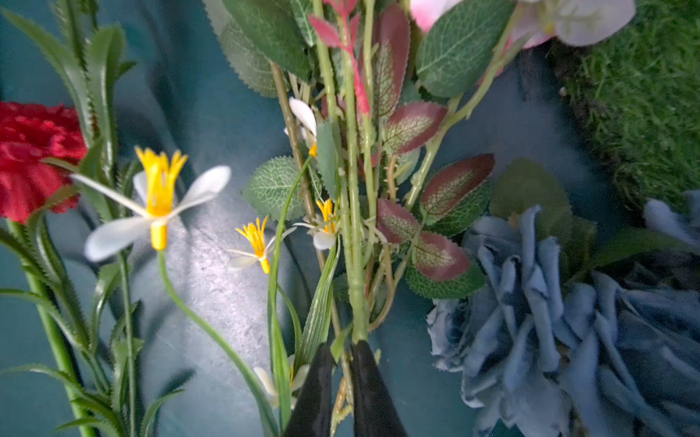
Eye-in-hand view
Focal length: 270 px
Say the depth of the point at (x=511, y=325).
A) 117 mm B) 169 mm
A
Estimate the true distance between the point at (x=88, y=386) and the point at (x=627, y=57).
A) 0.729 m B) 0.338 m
B
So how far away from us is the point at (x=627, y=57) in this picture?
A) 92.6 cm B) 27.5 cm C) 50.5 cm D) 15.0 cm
D
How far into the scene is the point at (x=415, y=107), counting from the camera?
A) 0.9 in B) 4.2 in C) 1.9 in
B
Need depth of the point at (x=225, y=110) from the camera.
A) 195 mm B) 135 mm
B
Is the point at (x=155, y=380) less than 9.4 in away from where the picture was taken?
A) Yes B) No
A
